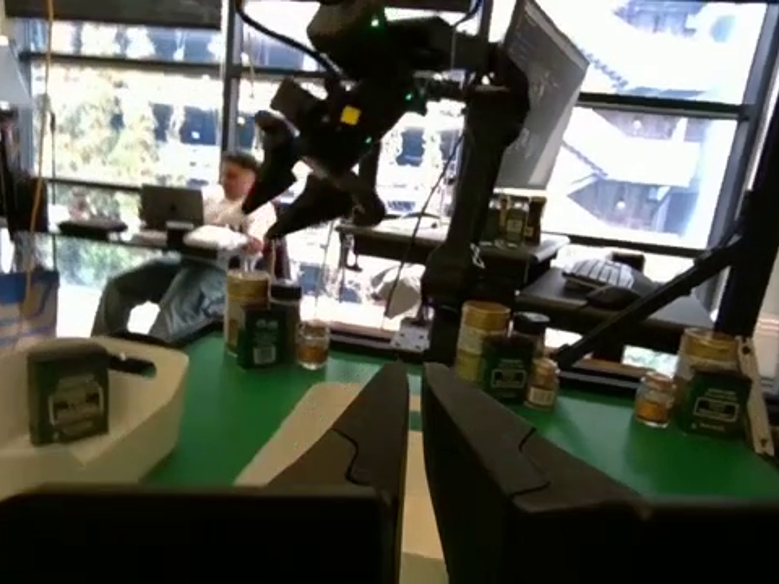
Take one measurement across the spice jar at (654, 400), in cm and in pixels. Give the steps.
True size ≈ 6.3 cm
Edge pixels: (649, 425), (661, 375)
Apparent size = √((661 - 649)² + (425 - 375)²) = 51 px
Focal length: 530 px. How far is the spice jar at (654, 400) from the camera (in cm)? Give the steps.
Depth = focal length × true size / apparent size = 530 × 6.3 / 51 = 65.5 cm
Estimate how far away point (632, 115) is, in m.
2.92
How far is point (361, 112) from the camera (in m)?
0.49
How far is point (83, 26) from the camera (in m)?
3.08
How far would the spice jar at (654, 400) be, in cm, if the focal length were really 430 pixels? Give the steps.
Depth = focal length × true size / apparent size = 430 × 6.3 / 51 = 53.1 cm
